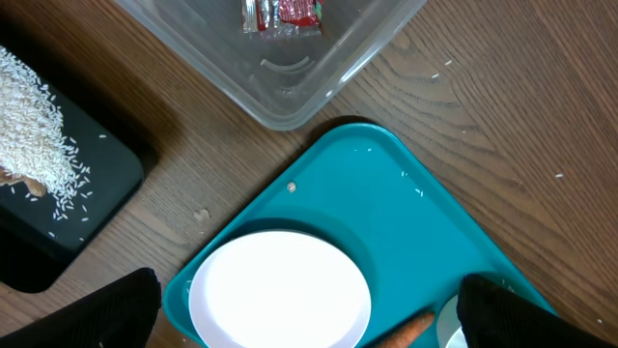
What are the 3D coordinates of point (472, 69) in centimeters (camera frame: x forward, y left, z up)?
(27.0, -14.1, 9.2)

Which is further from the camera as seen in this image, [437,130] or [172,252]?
[172,252]

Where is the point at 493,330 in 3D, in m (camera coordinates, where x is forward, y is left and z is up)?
(0.078, -0.046, -0.039)

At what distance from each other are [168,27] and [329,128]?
157 mm

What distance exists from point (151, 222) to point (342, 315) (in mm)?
223

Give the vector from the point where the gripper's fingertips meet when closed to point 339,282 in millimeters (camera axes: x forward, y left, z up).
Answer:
(232, -32, -79)

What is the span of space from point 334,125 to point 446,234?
6.38 inches

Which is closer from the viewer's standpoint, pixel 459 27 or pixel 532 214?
pixel 459 27

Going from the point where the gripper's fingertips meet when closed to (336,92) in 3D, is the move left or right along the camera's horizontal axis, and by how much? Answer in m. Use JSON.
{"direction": "right", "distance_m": 0.024}

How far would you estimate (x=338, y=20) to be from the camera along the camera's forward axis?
9.94 inches

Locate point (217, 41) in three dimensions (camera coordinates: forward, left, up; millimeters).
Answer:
(256, 76, 110)

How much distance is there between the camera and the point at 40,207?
0.302m

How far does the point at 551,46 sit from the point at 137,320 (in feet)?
1.130

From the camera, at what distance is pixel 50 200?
299mm

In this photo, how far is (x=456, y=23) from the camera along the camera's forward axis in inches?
10.14

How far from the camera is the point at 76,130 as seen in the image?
0.276m

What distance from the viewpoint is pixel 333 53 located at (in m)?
0.260

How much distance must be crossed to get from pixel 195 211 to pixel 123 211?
0.236 feet

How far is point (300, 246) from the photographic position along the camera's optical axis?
31.4 centimetres

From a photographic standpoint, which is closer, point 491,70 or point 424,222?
point 491,70

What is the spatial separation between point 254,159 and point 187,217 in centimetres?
9.2

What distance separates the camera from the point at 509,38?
262 mm

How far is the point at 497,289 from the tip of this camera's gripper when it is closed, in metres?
0.052

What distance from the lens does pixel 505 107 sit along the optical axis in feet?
0.922

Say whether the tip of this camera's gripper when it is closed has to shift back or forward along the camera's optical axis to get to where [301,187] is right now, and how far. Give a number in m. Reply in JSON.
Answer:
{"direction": "forward", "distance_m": 0.203}
